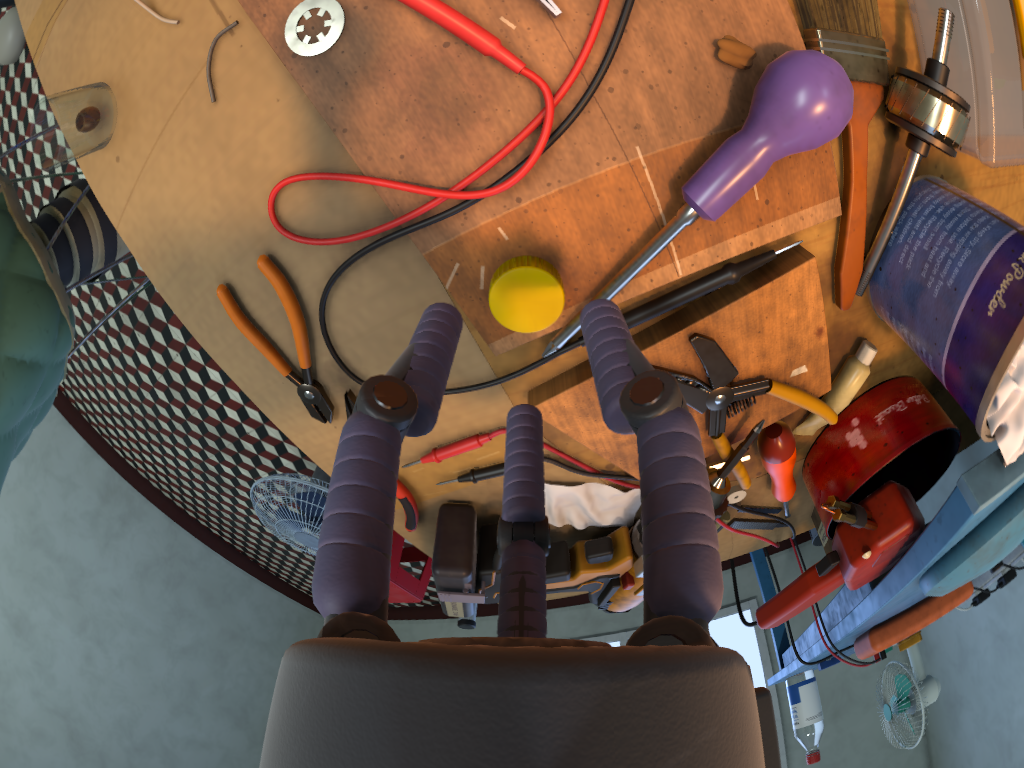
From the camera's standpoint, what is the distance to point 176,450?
1.411 metres

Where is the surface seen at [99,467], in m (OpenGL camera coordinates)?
(-2.319, -0.469, -1.369)

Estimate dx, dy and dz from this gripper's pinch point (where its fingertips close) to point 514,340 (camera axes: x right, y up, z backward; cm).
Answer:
(-0.2, 1.8, -6.6)

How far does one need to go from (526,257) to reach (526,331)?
0.108 ft

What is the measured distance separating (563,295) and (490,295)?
3.1 cm

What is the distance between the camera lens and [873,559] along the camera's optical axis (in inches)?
7.27

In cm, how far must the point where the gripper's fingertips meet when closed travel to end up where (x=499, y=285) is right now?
5.1

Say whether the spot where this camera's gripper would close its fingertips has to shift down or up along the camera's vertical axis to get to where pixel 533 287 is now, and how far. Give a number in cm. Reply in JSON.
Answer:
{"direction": "up", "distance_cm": 3.7}

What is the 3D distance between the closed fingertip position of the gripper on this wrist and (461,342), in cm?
8.2

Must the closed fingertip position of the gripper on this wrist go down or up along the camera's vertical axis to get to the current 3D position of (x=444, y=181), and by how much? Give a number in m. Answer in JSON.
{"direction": "up", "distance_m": 0.079}

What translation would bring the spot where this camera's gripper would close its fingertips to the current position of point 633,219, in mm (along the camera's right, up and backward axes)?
(48, 66, -24)

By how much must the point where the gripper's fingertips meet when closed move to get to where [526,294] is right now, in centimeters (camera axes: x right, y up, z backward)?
(0.3, 3.4, -3.6)

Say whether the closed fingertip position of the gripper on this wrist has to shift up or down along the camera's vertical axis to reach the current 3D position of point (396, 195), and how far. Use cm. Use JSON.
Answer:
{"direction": "up", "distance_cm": 7.5}

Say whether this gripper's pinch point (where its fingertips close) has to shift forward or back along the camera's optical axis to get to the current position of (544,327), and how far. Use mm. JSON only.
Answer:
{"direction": "forward", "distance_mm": 46}

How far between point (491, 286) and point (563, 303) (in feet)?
0.103

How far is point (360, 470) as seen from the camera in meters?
0.071

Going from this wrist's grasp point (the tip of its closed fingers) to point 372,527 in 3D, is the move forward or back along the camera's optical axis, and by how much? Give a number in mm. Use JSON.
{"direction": "back", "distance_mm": 65}

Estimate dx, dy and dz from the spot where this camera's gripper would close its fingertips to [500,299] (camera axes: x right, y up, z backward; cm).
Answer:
(-0.8, 3.3, -3.7)

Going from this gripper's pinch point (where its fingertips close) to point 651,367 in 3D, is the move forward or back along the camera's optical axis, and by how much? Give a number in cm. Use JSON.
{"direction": "back", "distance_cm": 3.5}

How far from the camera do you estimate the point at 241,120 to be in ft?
0.411
